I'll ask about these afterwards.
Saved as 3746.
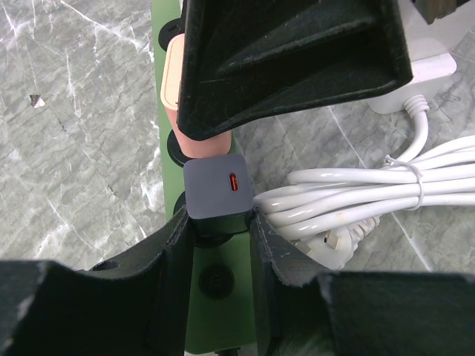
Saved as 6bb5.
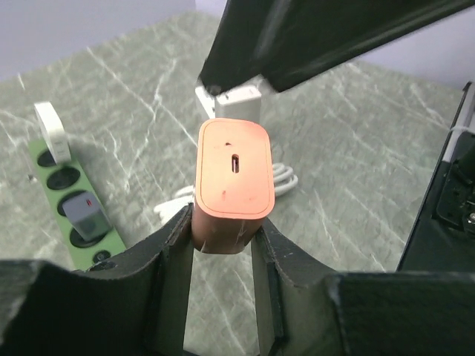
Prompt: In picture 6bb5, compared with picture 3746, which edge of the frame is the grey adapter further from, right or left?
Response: Right.

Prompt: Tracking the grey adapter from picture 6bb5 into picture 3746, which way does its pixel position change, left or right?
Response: Right.

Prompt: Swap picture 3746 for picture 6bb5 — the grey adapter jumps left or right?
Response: Left.

